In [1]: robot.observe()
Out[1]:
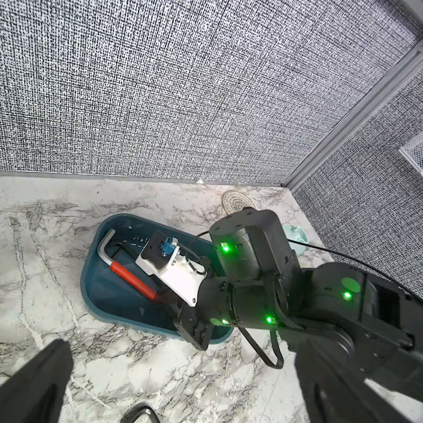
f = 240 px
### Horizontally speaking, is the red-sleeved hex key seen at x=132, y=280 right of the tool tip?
no

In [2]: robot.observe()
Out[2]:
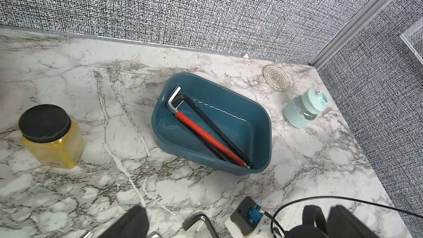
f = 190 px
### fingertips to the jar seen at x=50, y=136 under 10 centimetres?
no

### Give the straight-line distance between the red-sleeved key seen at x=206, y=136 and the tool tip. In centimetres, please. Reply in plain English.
Distance from the fingertips to the red-sleeved key seen at x=206, y=136: 30.8 centimetres.

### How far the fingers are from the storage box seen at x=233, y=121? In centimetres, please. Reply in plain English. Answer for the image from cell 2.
Straight-line range from the fingertips to the storage box seen at x=233, y=121: 37.4 centimetres.

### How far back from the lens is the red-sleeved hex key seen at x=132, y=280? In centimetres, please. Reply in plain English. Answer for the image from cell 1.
The distance from the camera to the red-sleeved hex key seen at x=132, y=280 is 38.3 centimetres.

